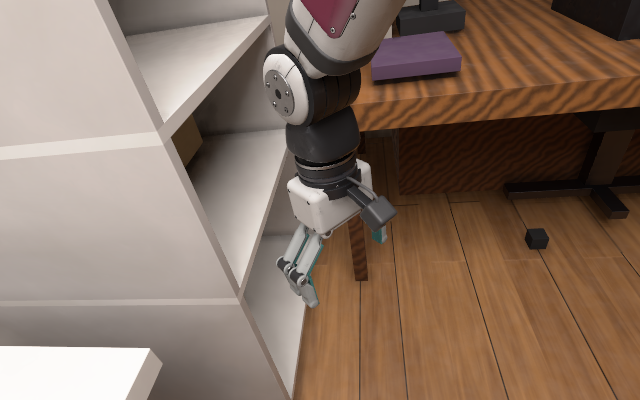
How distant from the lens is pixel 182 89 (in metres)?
0.592

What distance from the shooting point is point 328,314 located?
1296 mm

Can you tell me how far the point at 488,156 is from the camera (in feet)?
4.940

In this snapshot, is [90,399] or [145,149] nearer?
[90,399]

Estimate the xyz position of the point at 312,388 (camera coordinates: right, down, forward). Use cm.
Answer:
(-2.4, 59.2, 109.7)

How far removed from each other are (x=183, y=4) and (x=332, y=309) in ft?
3.683

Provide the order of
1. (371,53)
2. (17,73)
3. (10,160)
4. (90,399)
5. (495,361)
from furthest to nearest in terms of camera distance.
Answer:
1. (495,361)
2. (10,160)
3. (17,73)
4. (90,399)
5. (371,53)

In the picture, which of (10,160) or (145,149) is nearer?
(145,149)

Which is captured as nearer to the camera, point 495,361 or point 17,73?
point 17,73

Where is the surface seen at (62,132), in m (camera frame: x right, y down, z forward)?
(-0.358, -0.094, 0.486)

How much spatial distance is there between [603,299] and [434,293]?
1.795 ft

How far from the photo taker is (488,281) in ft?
4.283

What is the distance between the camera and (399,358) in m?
1.130

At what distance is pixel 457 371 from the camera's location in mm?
1072

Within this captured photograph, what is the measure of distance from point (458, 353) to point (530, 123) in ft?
3.063

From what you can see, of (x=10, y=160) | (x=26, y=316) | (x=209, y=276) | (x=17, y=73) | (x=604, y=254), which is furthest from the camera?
(x=604, y=254)

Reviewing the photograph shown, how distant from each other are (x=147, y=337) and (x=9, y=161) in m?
0.495

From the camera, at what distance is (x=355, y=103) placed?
893mm

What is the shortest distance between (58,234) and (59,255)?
0.210ft

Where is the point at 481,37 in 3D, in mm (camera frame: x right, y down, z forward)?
(536, -539, 1159)

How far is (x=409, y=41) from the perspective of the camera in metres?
1.056

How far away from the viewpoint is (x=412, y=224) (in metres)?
1.601

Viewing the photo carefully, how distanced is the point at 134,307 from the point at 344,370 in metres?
0.685
